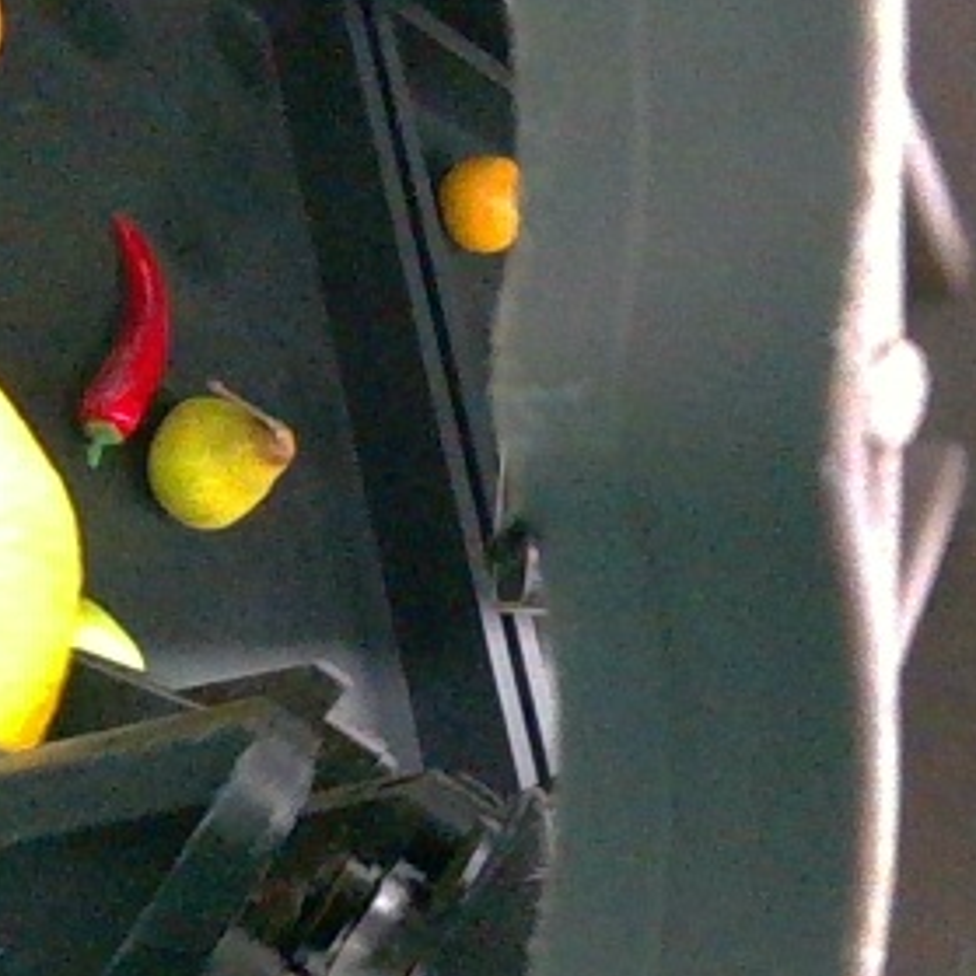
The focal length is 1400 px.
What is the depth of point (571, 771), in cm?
6.1
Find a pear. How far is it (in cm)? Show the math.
Pixel: (218, 449)
Endpoints: (173, 516), (253, 406)
Size in the image = √((253 - 173)² + (516 - 406)²) = 136 px
Physical size ≈ 7.2 cm
Depth = focal length · physical size / size in the image = 1400 · 7.2 / 136 = 74.1 cm
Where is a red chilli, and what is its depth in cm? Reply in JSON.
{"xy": [124, 386], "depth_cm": 71.9}
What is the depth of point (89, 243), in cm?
75.9
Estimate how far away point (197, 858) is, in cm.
9.6
